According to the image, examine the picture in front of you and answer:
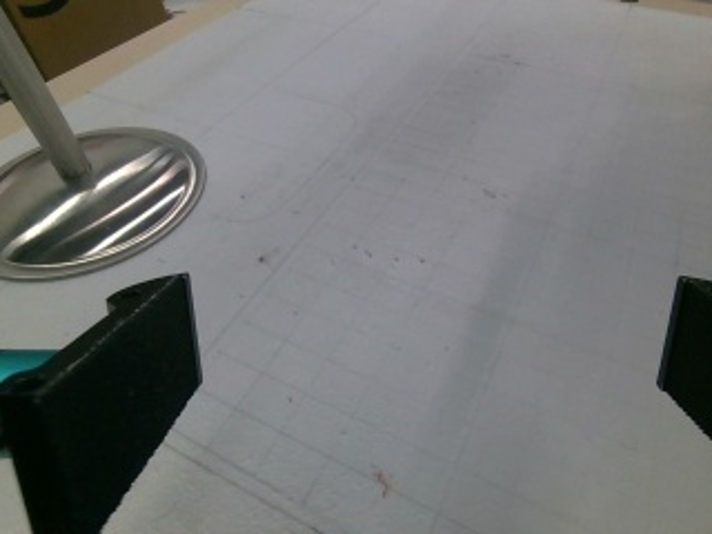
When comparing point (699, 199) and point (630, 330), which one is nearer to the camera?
point (630, 330)

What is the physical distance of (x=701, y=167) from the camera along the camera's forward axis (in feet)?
1.03

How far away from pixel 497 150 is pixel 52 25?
158.9 centimetres

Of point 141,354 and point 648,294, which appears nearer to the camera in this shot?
point 141,354

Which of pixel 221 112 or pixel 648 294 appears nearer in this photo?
pixel 648 294

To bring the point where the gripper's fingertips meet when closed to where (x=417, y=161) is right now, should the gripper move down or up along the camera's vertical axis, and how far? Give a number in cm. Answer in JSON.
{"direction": "up", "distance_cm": 7.9}

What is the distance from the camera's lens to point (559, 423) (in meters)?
0.20

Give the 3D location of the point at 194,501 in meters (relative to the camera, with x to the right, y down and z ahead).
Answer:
(-0.062, 0.090, 0.188)

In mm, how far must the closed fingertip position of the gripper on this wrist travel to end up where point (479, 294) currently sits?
145

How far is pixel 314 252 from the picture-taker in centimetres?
27.5

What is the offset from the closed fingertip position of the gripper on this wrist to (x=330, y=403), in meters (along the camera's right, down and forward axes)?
(-0.026, 0.052, 0.099)

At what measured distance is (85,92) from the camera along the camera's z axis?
0.41 m

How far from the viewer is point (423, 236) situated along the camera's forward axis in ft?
0.92

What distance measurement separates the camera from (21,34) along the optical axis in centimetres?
137.5

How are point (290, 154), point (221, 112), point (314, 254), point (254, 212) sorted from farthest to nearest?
1. point (221, 112)
2. point (290, 154)
3. point (254, 212)
4. point (314, 254)

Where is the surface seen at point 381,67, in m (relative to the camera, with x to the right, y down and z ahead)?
(0.023, -0.175, 0.423)

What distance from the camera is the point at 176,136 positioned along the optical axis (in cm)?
35.5

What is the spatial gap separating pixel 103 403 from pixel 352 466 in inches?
5.64

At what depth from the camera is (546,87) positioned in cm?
39.1

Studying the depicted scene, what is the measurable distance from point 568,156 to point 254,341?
0.24m

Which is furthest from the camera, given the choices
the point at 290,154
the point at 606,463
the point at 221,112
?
the point at 221,112

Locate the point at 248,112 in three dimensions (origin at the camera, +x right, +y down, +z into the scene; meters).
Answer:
(-0.083, -0.120, 0.380)

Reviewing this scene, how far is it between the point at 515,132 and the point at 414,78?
107mm

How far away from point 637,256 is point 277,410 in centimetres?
21.0

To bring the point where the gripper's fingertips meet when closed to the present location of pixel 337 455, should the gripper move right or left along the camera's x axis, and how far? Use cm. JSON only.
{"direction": "left", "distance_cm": 2.3}

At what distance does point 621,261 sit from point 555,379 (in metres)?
0.09

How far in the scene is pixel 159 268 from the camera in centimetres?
27.1
